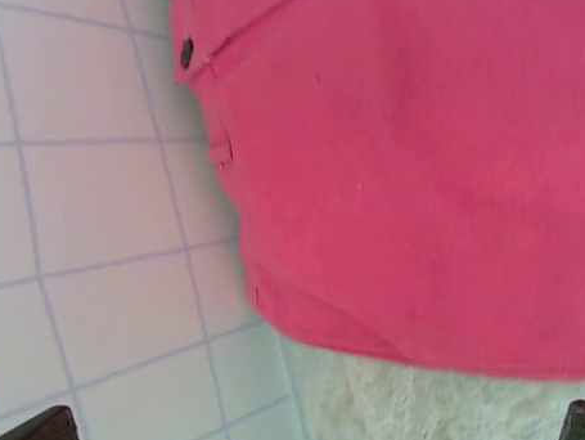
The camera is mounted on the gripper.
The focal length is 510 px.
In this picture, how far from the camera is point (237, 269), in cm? 40.8 cm
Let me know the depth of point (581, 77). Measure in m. 0.200 m
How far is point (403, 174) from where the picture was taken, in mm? 265 mm
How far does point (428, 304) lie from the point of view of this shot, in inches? 10.3 in
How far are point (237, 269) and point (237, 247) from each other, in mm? 18 mm
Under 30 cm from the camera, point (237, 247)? Nope
